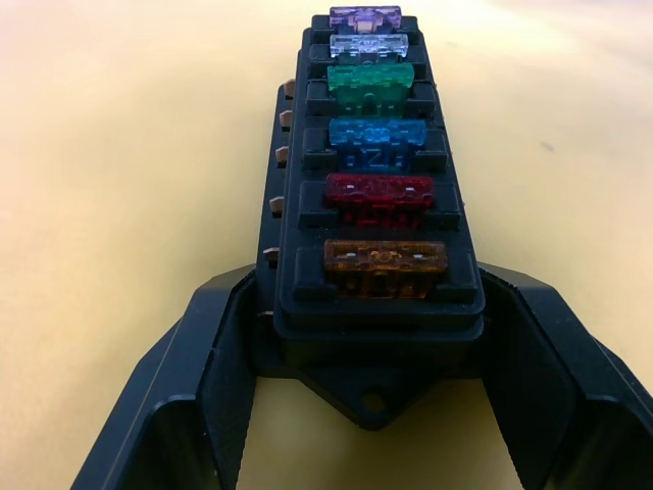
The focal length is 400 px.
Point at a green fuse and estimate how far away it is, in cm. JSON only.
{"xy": [363, 89], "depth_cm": 9.7}
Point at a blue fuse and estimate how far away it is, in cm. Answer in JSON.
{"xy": [370, 145], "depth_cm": 8.7}
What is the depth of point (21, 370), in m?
0.084
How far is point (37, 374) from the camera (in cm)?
8.4
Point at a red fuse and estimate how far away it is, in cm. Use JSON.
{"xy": [389, 201], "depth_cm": 7.5}
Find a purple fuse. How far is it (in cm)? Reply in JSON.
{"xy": [363, 19], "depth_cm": 11.7}
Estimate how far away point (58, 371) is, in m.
0.084
